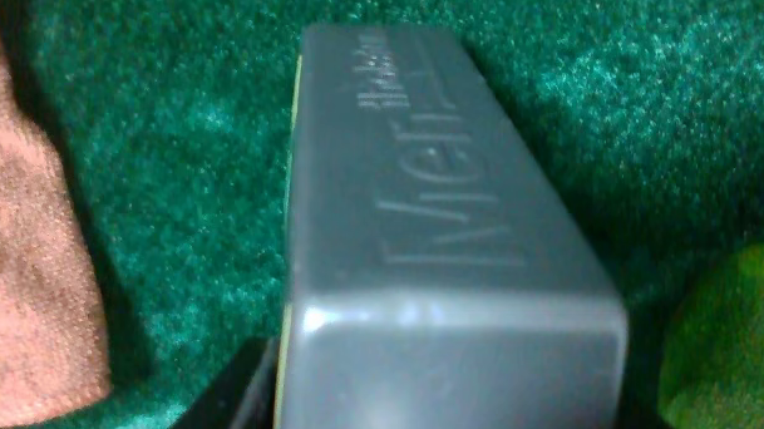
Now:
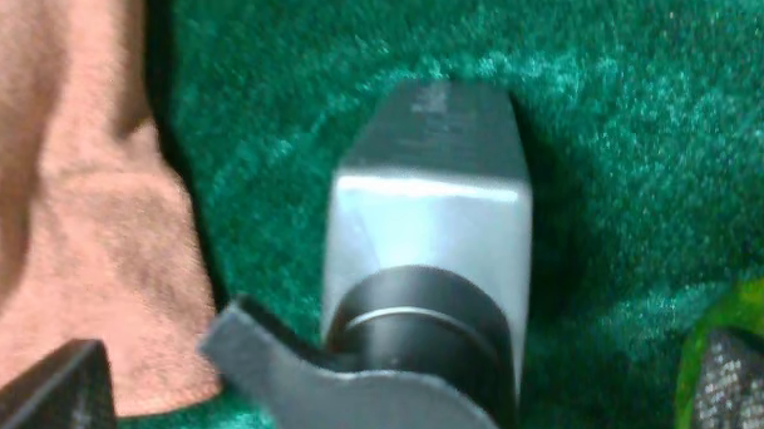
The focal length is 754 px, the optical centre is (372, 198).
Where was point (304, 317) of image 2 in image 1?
[213, 301]
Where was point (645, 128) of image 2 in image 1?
[623, 64]
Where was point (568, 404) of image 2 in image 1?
hidden
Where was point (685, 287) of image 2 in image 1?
[670, 256]
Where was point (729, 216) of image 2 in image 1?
[723, 169]
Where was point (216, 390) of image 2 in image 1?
[102, 393]
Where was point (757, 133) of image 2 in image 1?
[758, 66]
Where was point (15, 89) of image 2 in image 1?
out of view
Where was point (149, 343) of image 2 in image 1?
[12, 340]
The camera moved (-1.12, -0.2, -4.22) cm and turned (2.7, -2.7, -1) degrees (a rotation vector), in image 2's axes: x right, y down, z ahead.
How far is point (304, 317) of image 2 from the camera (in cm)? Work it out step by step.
Match in image 1: (213, 301)
Lens distortion: small
Without the rotation = (213, 301) rotated by (-2.7, 2.7, 1) degrees = (247, 334)
Disparity in x = 247 − 304 = -57 px
Pixels from centre = 247 − 372 = -125 px
Depth = (focal length × move right − pixels from centre × move ahead) / disparity = (754 × (-1.12) − (-125) × (-4.22)) / (-57) = (-844.48 − 527.5) / (-57) = -1371.98 / (-57) = 24.1 cm
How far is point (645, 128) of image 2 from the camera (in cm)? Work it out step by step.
Match in image 1: (623, 64)
Lens distortion: small
Without the rotation = (623, 64) rotated by (-2.7, 2.7, 1) degrees = (663, 103)
Disparity in y = 103 − 128 = -25 px
Pixels from centre = 103 − 198 = -95 px
Depth = (focal length × move down − pixels from centre × move ahead) / disparity = (754 × (-0.2) − (-95) × (-4.22)) / (-25) = (-150.8 − 400.9) / (-25) = -551.7 / (-25) = 22.1 cm
